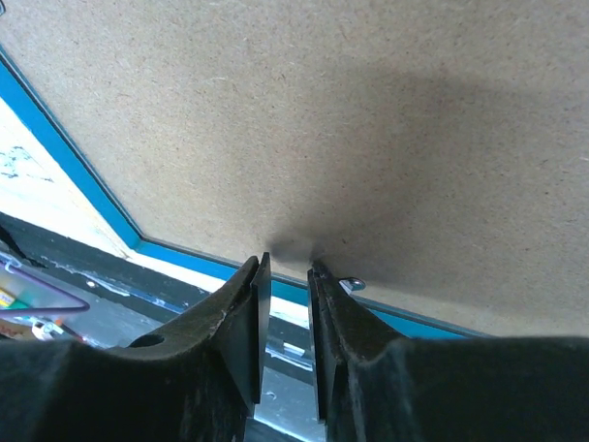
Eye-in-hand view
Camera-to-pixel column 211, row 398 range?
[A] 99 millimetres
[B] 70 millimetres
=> B
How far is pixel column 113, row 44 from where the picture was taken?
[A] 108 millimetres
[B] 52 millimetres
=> A
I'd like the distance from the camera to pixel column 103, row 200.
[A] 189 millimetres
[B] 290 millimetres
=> A
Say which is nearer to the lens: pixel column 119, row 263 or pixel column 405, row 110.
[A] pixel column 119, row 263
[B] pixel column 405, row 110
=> B
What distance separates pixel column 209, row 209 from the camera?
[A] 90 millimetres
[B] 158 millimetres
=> B
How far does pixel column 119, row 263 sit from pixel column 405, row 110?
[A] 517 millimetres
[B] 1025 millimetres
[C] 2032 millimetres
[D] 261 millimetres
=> D
